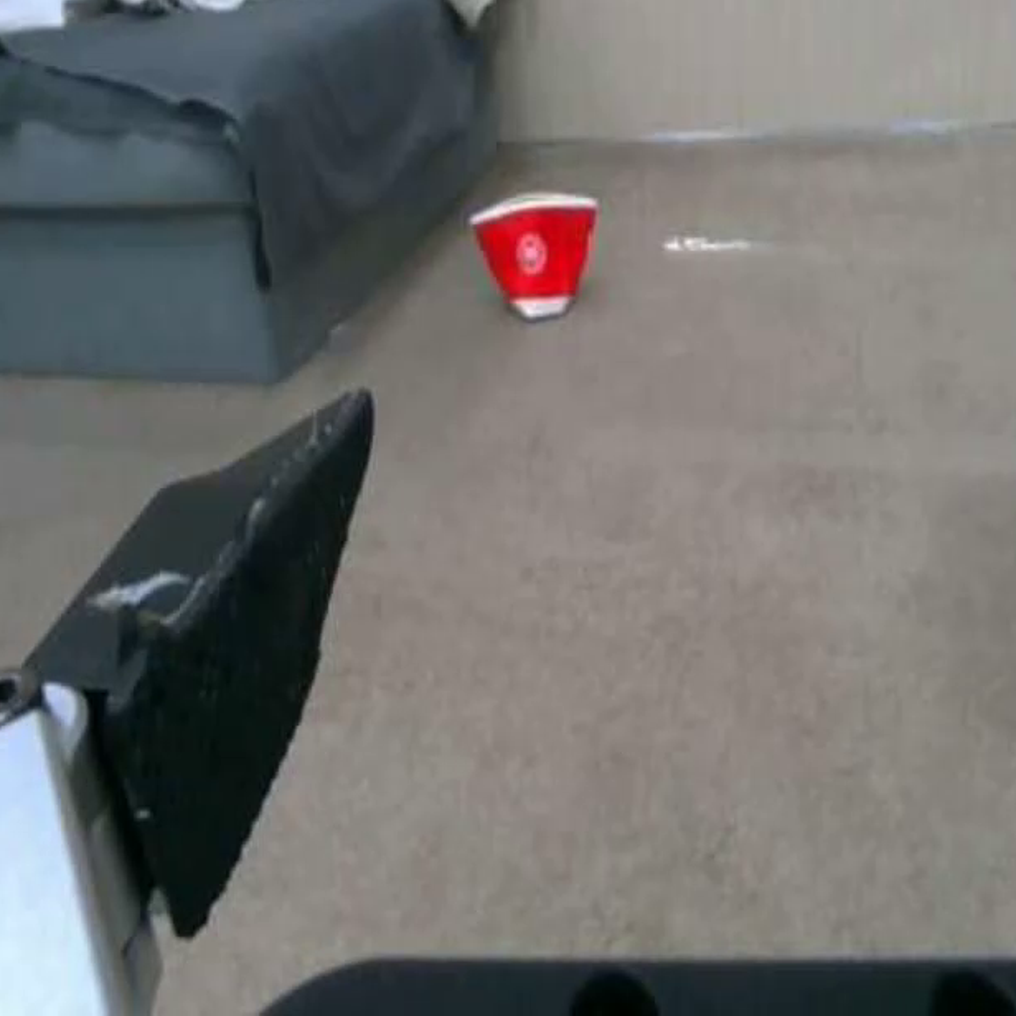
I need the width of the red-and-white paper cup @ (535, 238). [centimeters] 12.6
